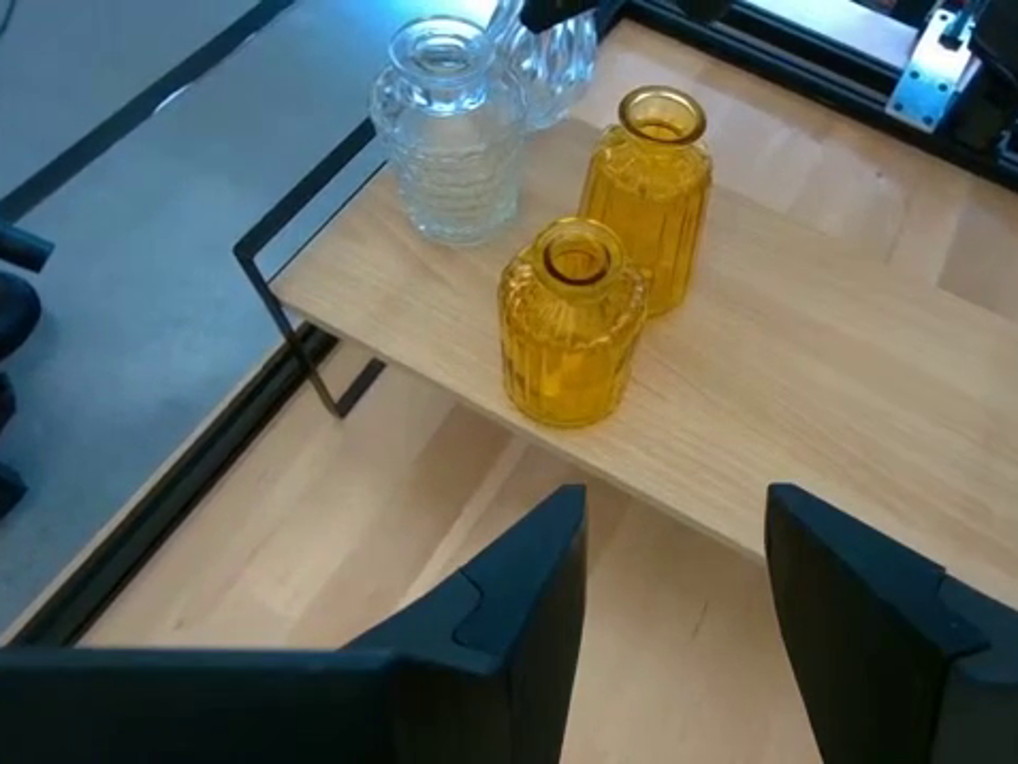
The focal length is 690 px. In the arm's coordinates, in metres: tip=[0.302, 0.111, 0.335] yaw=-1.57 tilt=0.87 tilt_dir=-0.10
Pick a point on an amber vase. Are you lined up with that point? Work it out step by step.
Amber vase: at (649, 180)
Going straight down, the gripper lands at: (561, 712)
Error right in the image ≈ 0.019 m
Error up in the image ≈ 0.184 m
Image right, in the arm's axes = (cos(yaw), sin(yaw)) = (cos(-1.57), sin(-1.57)) = (0.001, -1.000)
Image up, in the arm's axes = (-sin(yaw), cos(yaw)) = (1.000, 0.001)
Move = error right × image right + error up × image up = 0.019 × (0.001, -1.000) + 0.184 × (1.000, 0.001) = (0.184, -0.019) m
Goal = tip + move = (0.302, 0.111) + (0.184, -0.019) = (0.486, 0.092) m
Length of the move = √(0.184² + (-0.019)²) = 0.185 m
Lined up (within 0.02 m)? 0.185 ≥ 0.02, so no
